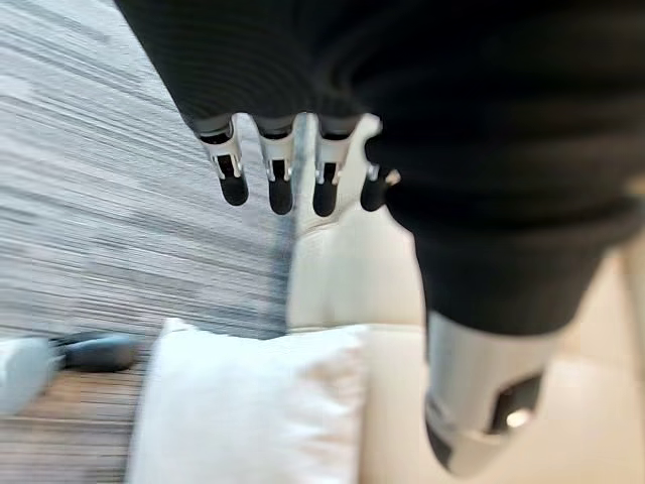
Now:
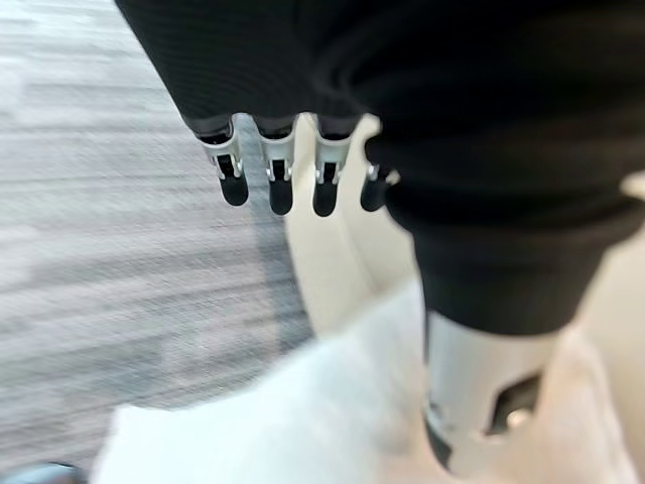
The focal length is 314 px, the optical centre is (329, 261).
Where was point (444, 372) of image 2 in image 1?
on the gripper
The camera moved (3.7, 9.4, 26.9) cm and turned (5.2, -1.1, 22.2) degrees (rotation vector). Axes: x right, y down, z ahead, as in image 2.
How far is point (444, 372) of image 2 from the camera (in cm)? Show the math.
In image 1: it moves with the camera, so can't triangulate
Estimated depth ~ 6.6 cm
